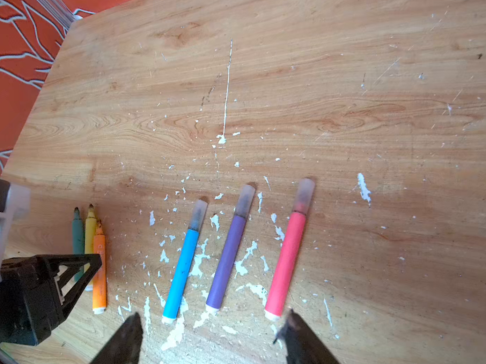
> If the arm drove the camera straight at either of the green pen at pixel (78,224) or the translucent pen cap at pixel (306,186) at the same speed, which would leave more time to stop before impact?
A: the green pen
B: the translucent pen cap
A
> If I nudge the translucent pen cap at pixel (306,186) away from the green pen at pixel (78,224), which way does it travel in the photo, right or left?
A: right
B: left
A
> To move the green pen at pixel (78,224) onto the spot of the translucent pen cap at pixel (306,186) by the shortest path, which way does it go in the image, left or right?
A: left
B: right
B
> Relative to the green pen at pixel (78,224), does the translucent pen cap at pixel (306,186) belong to the foreground or the background of the shot?
A: the foreground
B: the background
A
> Starting at the middle of the photo, does the path to the orange pen at pixel (98,240) head away from or towards the left border?
A: towards
B: away from
A
